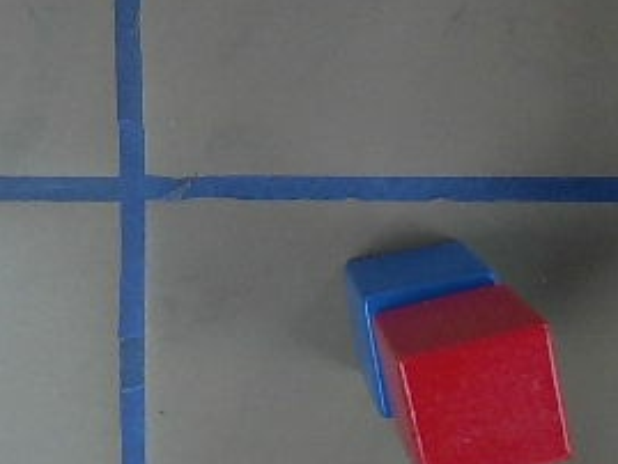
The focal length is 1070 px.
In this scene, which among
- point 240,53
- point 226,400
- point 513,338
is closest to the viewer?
point 513,338

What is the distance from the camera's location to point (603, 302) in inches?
17.66

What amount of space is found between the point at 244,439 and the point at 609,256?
166 millimetres

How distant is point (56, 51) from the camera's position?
401mm

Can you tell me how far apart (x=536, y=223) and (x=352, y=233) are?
0.241ft

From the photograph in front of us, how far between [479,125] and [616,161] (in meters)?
0.057

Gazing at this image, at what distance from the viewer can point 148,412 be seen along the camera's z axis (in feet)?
1.434

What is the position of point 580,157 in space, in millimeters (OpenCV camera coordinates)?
(106, -29, 434)

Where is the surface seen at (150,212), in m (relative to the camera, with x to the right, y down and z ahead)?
(-0.063, -0.008, 0.419)

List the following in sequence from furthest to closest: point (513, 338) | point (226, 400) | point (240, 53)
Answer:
point (226, 400) → point (240, 53) → point (513, 338)

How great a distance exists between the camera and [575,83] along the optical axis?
1.399 ft

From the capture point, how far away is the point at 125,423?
1.435 ft

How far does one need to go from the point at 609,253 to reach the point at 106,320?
205mm

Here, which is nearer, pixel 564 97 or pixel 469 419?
pixel 469 419

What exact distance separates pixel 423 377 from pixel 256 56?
0.469 feet

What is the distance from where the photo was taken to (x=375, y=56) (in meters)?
0.416

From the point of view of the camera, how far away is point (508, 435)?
352mm

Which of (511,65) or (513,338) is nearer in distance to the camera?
(513,338)

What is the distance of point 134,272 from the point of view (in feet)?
1.389

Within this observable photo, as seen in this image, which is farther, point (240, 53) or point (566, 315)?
point (566, 315)

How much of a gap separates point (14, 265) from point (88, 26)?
99 mm

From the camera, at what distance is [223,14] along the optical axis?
1.330 feet

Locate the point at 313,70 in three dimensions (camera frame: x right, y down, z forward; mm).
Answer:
(1, -62, 414)
